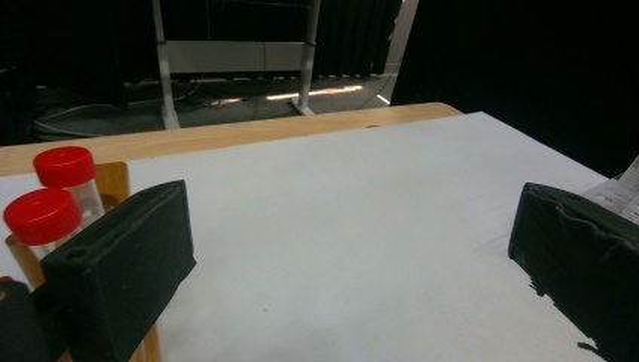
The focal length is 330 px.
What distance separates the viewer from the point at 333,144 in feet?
1.496

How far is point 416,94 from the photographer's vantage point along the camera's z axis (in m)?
1.544

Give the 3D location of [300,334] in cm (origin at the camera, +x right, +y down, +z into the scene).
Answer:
(-1.3, 10.7, 22.9)

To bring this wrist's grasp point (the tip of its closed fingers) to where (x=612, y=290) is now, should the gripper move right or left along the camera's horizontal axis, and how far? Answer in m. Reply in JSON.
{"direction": "right", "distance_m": 0.044}

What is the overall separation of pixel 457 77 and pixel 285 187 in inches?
48.51

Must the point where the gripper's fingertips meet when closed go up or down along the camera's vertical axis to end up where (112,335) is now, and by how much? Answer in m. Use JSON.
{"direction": "down", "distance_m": 0.020}

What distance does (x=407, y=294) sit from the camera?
0.270 meters

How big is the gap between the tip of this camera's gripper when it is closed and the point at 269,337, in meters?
0.155

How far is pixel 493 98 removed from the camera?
1.180 metres

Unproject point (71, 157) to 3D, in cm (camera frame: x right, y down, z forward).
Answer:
(-10.7, -1.0, 14.0)

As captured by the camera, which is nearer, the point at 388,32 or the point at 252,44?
the point at 252,44

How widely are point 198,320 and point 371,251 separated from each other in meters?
0.157

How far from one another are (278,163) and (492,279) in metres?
0.256

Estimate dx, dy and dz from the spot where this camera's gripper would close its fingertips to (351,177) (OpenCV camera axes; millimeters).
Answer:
(29, -13, 283)

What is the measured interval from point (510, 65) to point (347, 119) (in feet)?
2.750

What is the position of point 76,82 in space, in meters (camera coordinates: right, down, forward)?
(-1.128, -0.461, 1.502)

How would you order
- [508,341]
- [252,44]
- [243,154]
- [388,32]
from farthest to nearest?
[388,32], [252,44], [243,154], [508,341]

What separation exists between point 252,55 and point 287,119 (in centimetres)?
138.8

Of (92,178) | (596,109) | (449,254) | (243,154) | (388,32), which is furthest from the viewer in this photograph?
(388,32)

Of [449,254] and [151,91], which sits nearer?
[449,254]

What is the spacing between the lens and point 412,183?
406 mm

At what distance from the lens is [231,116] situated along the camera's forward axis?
5.847 ft

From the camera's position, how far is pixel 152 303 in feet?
0.229

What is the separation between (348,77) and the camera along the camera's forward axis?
256.7cm

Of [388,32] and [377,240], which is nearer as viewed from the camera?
[377,240]

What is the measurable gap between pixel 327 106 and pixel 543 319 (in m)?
1.902

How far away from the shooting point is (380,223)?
1.104 ft
